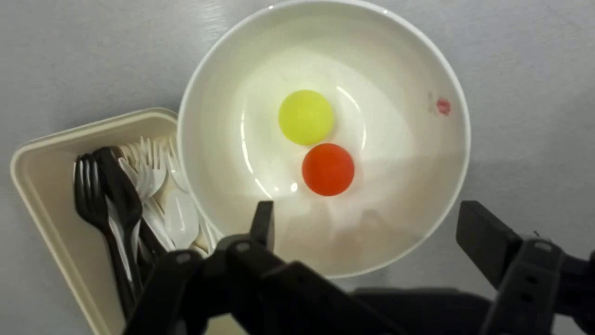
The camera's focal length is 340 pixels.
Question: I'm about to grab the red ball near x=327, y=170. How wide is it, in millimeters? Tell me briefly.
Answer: About 42mm.

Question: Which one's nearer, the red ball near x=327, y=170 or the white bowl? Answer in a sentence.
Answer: The white bowl sits closer.

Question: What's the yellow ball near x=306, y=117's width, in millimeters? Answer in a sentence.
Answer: It measures about 43mm.

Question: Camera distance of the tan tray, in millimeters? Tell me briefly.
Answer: Around 286mm.

